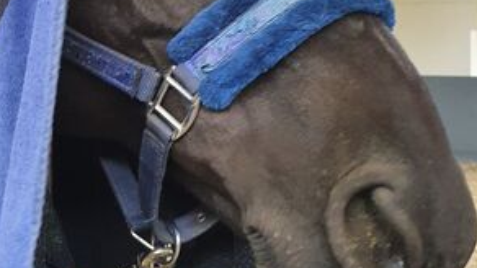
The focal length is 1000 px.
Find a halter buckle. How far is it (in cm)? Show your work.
Position in the image: (169, 115)
Opposite edges: (167, 72), (183, 136)
Apparent span = sqrt((183 - 167)^2 + (136 - 72)^2) = 66 px
True span: about 5.1 cm
Depth = focal length * true span / apparent span = 1000 * 5.1 / 66 = 77.3 cm
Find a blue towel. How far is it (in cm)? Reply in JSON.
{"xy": [26, 26], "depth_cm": 81.3}
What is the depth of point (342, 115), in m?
0.718
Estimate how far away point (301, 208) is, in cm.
72.0
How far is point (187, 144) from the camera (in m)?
0.777
